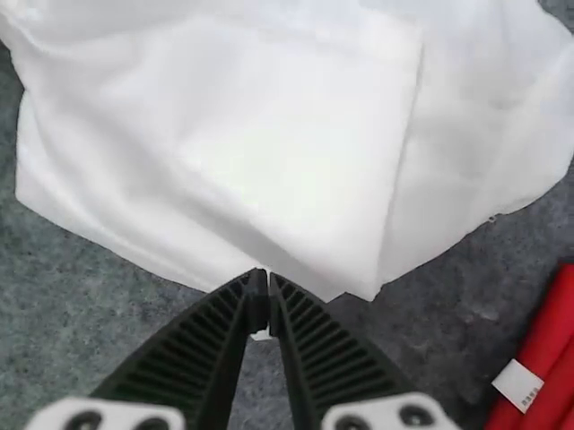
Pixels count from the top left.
The camera depth at the spot at 0,320 is 5.7 inches.
Looking through the camera, the spot at 209,124 is about 5.2 inches away.
Comparing the spot at 461,93 with the spot at 503,343, the object at greater depth is the spot at 503,343.
The spot at 119,342 has a depth from the camera of 6.1 inches.
Looking through the camera, the spot at 227,118 is about 5.3 inches away.
The spot at 372,339 sits 6.9 inches from the camera.
